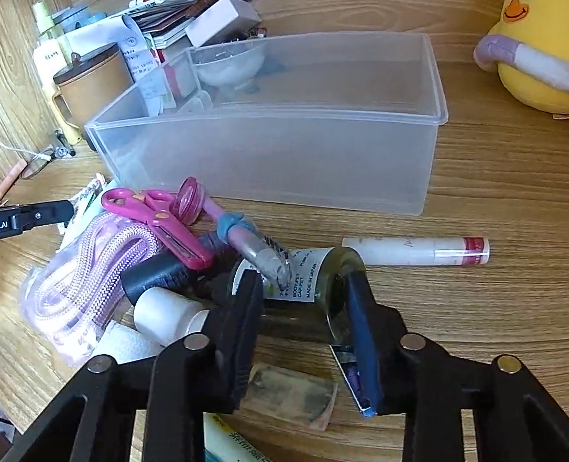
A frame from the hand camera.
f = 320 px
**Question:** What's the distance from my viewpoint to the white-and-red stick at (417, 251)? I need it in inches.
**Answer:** Somewhere near 6.4 inches.

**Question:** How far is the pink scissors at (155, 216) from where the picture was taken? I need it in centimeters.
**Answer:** 20.3 centimeters, roughly.

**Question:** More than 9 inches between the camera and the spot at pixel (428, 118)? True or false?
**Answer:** False.

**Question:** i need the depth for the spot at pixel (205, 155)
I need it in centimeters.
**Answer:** The spot at pixel (205, 155) sits about 20.8 centimeters away.

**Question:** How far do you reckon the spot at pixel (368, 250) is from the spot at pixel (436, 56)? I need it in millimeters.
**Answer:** Approximately 322 millimeters.

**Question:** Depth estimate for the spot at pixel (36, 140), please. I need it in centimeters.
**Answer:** Its depth is about 40.2 centimeters.

